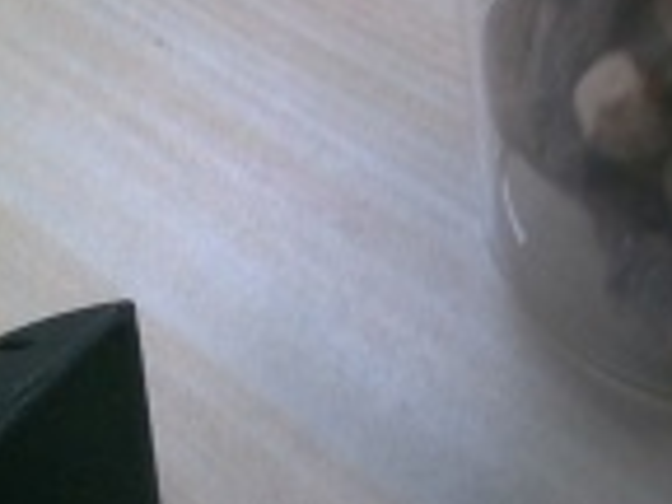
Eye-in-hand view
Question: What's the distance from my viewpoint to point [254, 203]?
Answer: Around 5.4 in.

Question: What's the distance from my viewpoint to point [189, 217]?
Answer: Around 5.4 in.

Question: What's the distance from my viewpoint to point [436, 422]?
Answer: Around 4.7 in.

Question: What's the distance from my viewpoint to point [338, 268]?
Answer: Around 5.1 in.

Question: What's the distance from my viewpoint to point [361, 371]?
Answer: Around 4.8 in.

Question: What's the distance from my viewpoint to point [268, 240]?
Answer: Around 5.3 in.

